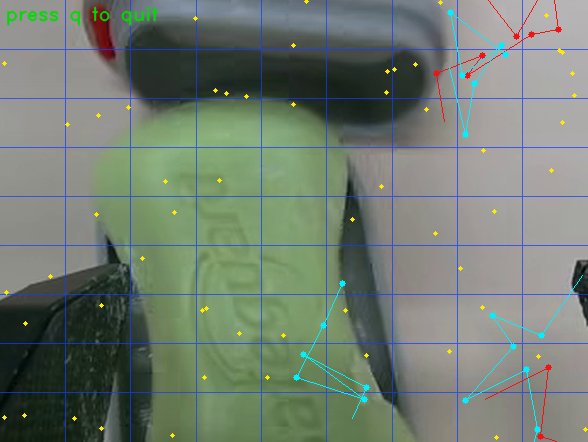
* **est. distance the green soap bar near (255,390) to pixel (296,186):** 4 cm
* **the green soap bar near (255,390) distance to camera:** 10 cm
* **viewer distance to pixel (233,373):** 10 cm
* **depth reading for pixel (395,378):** 13 cm
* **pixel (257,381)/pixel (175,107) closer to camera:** Pixel (257,381)
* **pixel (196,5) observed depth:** 12 cm
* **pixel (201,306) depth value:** 11 cm
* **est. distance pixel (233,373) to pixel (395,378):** 4 cm
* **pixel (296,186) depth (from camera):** 12 cm
